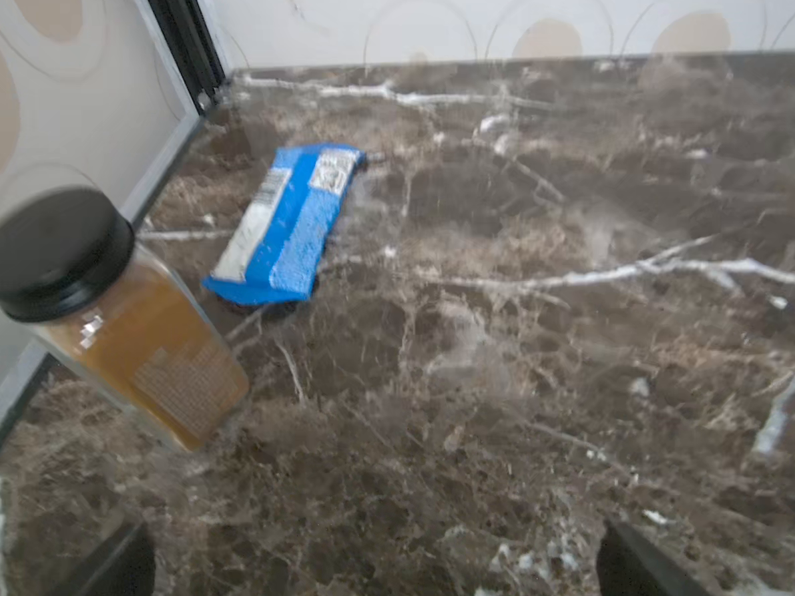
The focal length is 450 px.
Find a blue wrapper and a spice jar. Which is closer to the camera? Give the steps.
Blue wrapper: pixel (267, 267), depth ~ 24.4 cm
Spice jar: pixel (62, 265), depth ~ 12.8 cm
Depths: 12.8 < 24.4
Closer to the camera: spice jar
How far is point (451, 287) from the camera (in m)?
0.24
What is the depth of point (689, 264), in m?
0.23
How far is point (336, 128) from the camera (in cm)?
33.8
